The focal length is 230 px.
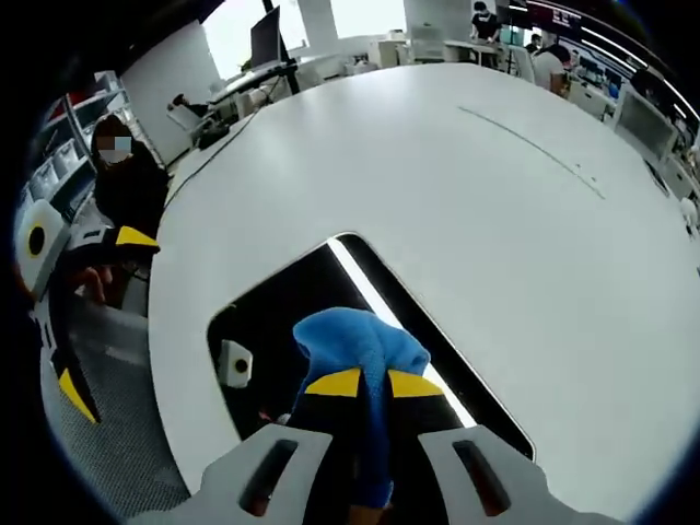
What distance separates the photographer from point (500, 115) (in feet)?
0.984

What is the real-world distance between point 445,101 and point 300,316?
0.453 metres

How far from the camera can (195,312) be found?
182 mm

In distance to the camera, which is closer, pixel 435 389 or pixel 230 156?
pixel 435 389

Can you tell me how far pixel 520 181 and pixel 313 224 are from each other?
231mm

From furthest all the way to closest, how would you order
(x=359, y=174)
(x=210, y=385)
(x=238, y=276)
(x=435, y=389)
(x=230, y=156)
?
(x=230, y=156) > (x=359, y=174) > (x=238, y=276) > (x=210, y=385) > (x=435, y=389)

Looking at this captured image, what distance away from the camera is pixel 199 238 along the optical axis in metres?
0.239

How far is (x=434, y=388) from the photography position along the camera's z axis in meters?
0.082

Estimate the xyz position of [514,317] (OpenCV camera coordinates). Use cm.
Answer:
(10.7, 3.6, 13.6)

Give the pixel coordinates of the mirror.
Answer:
(275,301)

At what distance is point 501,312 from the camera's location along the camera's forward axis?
0.140 metres

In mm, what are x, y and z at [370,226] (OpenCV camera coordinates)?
(6, -35, 198)

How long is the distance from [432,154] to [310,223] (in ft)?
0.541

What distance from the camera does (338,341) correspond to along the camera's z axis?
125 millimetres

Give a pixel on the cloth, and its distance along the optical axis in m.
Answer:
(366, 345), 0.118 m

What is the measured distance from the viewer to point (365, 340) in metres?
0.120

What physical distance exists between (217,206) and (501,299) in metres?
0.345

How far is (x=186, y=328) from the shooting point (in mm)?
174

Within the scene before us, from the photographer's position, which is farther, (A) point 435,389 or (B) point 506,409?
(B) point 506,409
